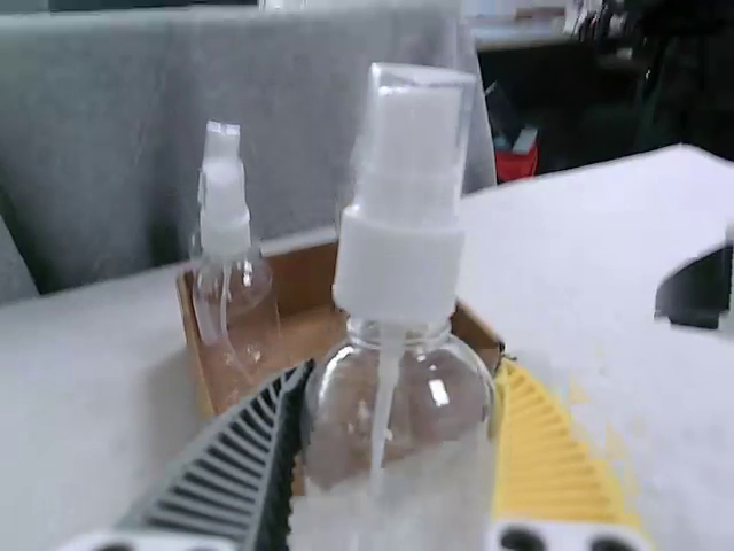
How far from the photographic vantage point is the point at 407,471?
0.326ft

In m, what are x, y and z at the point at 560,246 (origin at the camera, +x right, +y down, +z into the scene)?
(0.171, -0.027, 0.462)

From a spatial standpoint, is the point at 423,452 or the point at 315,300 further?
the point at 315,300

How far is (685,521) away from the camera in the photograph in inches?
9.47

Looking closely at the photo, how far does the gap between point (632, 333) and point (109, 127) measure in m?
0.418

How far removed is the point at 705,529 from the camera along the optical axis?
0.236 meters

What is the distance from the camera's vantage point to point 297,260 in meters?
0.375

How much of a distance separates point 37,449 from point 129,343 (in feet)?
0.318

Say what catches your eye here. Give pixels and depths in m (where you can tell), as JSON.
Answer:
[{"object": "grey backdrop", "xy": [114, 149], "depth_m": 0.418}, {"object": "clear bottle", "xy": [397, 432]}]

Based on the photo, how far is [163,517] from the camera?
76 millimetres

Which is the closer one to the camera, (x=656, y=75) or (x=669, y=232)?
(x=669, y=232)

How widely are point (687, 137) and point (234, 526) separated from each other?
5.819 feet

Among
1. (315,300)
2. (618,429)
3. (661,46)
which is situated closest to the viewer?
(618,429)

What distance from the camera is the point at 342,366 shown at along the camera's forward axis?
4.10 inches

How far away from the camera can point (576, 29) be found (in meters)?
1.905

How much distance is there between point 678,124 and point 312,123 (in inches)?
57.98

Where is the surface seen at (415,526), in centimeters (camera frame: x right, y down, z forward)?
(0.9, 4.9, 10.2)

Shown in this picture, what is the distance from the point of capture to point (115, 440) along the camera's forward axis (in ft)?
1.012
